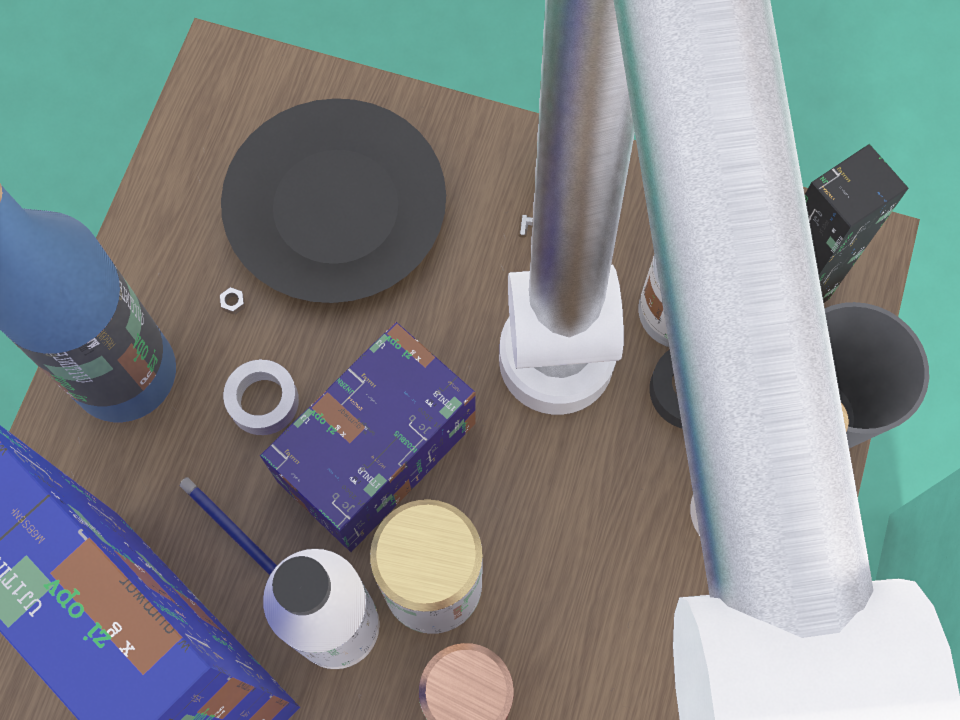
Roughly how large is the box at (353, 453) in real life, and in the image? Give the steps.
True span: about 12.8 cm
Endpoints: (303, 506), (441, 363)
Apparent span = sqrt((441 - 303)^2 + (506 - 363)^2) = 199 px
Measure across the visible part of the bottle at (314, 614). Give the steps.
True span: about 5.5 cm
Endpoints: (280, 637), (362, 583)
Apparent span = sqrt((362 - 280)^2 + (637 - 583)^2) = 98 px
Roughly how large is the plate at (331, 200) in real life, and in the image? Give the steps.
True span: about 16.4 cm
Endpoints: (221, 200), (445, 200)
Apparent span = 445 - 221 = 224 px
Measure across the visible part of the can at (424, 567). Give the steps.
True span: about 6.4 cm
Endpoints: (371, 567), (481, 567)
Apparent span = 481 - 371 = 110 px
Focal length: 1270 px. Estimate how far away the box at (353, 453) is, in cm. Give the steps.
Distance from the camera = focal length * true span / apparent span = 1270 * 12.8 / 199 = 81.7 cm
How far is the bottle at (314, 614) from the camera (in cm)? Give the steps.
Distance from the camera = focal length * true span / apparent span = 1270 * 5.5 / 98 = 71.3 cm
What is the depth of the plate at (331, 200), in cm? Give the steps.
Distance from the camera = focal length * true span / apparent span = 1270 * 16.4 / 224 = 93.0 cm
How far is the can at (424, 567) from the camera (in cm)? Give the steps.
Distance from the camera = focal length * true span / apparent span = 1270 * 6.4 / 110 = 73.9 cm
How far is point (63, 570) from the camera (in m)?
0.56
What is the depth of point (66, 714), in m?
0.83
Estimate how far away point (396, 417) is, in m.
0.81
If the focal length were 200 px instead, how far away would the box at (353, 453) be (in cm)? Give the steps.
Distance from the camera = focal length * true span / apparent span = 200 * 12.8 / 199 = 12.9 cm
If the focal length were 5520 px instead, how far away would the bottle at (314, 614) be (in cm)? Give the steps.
Distance from the camera = focal length * true span / apparent span = 5520 * 5.5 / 98 = 309.8 cm
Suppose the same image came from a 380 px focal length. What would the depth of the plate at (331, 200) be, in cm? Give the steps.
Distance from the camera = focal length * true span / apparent span = 380 * 16.4 / 224 = 27.8 cm
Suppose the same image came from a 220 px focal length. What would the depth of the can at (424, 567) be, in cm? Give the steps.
Distance from the camera = focal length * true span / apparent span = 220 * 6.4 / 110 = 12.8 cm
